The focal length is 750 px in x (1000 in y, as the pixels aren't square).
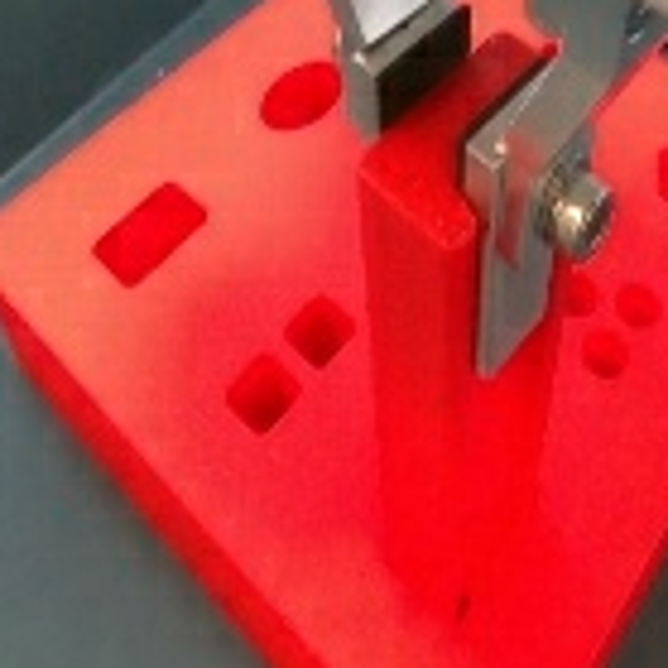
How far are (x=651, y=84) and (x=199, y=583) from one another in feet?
0.739

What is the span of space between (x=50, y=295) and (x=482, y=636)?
0.163 m

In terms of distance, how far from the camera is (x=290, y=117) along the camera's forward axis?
323 millimetres

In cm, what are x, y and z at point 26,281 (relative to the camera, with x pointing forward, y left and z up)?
(26.2, 10.1, 1.2)

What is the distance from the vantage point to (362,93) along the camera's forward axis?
13.3 centimetres

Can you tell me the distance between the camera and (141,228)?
0.284 m

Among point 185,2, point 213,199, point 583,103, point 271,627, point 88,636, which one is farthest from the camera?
point 185,2

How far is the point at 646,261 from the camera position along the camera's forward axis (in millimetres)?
247

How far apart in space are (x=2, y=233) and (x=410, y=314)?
0.190m

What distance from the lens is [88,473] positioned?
283 millimetres

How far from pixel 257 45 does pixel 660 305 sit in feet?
0.598

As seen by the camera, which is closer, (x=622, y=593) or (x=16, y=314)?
(x=622, y=593)

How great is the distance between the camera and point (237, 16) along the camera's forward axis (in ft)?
1.407

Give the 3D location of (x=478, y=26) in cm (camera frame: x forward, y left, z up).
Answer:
(32.1, -6.1, 9.6)

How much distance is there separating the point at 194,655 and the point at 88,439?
73 mm

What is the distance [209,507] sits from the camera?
0.213 meters

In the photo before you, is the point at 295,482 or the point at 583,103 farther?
the point at 295,482

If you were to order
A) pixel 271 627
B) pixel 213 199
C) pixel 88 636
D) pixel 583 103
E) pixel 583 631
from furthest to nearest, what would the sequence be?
pixel 213 199 > pixel 88 636 > pixel 271 627 > pixel 583 631 > pixel 583 103

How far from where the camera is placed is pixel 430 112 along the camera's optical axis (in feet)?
0.442

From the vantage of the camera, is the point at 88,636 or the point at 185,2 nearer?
the point at 88,636

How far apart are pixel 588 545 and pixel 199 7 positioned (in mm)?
328

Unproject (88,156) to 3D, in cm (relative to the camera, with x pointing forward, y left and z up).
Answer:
(29.4, 9.0, 4.8)

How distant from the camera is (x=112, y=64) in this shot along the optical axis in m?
0.403
